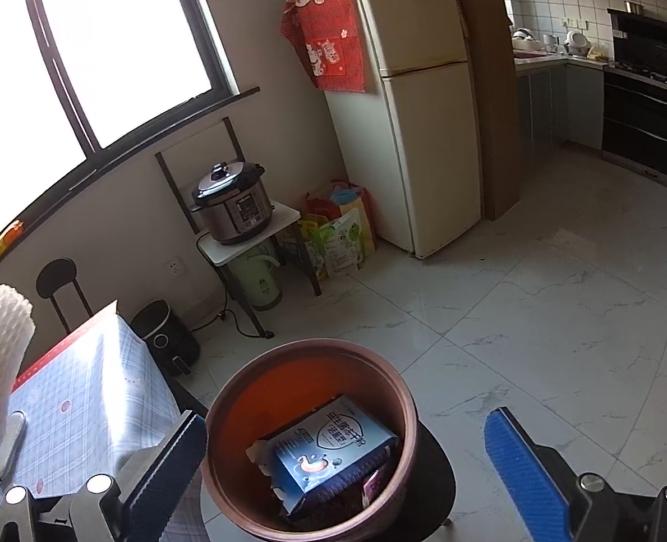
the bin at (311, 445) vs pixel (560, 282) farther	pixel (560, 282)
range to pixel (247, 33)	1.26 meters
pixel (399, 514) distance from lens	0.45 meters
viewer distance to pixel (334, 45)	1.17 meters
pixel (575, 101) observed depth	1.97 meters
